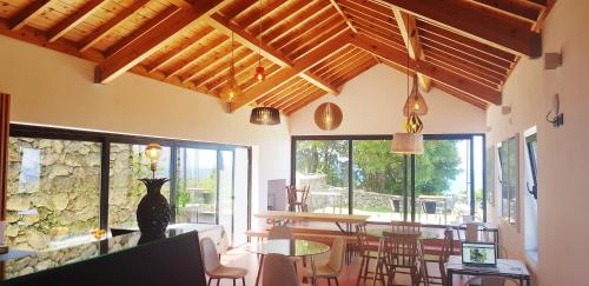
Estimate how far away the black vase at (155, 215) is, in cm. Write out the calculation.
Opposite edges: (152, 178), (152, 241)
True size: about 31.2 cm
Size in pixels = 241 - 178 = 63 px
Focal length: about 440 px
Distance from the camera = focal length * true size / size in pixels = 440 * 31.2 / 63 = 217.9 cm
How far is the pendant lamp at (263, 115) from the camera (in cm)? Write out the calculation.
Opposite edges: (249, 116), (280, 116)
True size: about 39.7 cm
Size in pixels = 280 - 249 = 31 px
Distance from the camera = focal length * true size / size in pixels = 440 * 39.7 / 31 = 563.5 cm
